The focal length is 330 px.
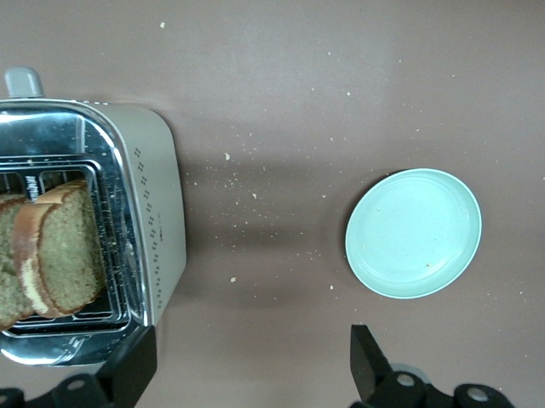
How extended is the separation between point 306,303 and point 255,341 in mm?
106

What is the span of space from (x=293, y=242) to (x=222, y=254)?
0.347 ft

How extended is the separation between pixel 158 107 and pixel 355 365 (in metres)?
0.397

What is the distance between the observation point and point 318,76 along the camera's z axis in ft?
1.402

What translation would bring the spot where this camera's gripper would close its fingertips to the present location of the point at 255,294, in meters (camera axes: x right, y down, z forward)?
(-0.019, 0.072, 0.344)

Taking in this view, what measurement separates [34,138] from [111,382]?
0.745ft

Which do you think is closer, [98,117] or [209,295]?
[98,117]

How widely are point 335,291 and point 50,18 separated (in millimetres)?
525

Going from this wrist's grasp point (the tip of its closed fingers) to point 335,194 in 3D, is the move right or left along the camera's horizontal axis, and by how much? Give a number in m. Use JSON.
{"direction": "right", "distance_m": 0.097}

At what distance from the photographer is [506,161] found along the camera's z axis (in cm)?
47.1

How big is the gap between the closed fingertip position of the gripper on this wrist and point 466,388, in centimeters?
9.5

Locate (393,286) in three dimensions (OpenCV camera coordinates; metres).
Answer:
(0.182, 0.122, 0.505)

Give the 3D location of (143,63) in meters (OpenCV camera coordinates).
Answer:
(-0.166, -0.182, 0.413)

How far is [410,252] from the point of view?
0.498 metres

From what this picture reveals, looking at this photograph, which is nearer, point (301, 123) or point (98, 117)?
point (98, 117)

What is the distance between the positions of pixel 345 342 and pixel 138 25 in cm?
54.8

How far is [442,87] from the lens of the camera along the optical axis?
438 millimetres

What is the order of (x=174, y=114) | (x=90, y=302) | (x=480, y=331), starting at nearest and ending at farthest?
(x=90, y=302) → (x=174, y=114) → (x=480, y=331)

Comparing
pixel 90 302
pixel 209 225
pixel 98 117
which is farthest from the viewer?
pixel 209 225

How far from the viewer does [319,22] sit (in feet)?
1.347

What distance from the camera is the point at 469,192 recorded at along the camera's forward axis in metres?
0.458

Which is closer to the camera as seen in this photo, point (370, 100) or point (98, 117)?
point (98, 117)

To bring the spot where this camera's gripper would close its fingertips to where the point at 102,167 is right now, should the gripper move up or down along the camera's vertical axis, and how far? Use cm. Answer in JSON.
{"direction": "up", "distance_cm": 9.5}

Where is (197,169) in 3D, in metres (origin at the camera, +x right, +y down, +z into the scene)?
(-0.107, -0.052, 0.452)

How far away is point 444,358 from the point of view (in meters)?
0.561

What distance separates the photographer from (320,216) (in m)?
0.479

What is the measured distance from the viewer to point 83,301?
290mm
